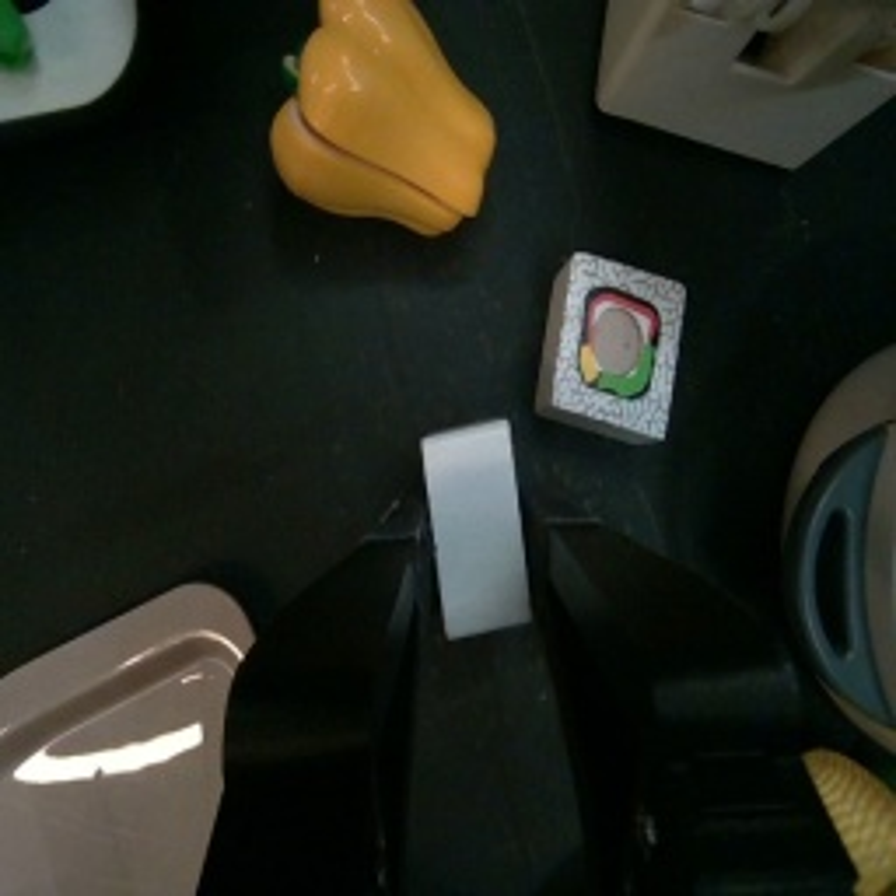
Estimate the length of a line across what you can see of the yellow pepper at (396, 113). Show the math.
True size ~ 5.8 cm
Edge pixels: (298, 89), (495, 138)
Size in pixels = sqrt((495 - 298)**2 + (138 - 89)**2) = 203 px
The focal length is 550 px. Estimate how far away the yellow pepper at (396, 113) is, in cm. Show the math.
Depth = focal length * true size / size in pixels = 550 * 5.8 / 203 = 15.7 cm
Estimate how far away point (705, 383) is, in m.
0.19
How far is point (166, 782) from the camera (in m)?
0.17
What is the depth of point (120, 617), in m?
0.16
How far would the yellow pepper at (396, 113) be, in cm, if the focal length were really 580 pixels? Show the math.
Depth = focal length * true size / size in pixels = 580 * 5.8 / 203 = 16.6 cm
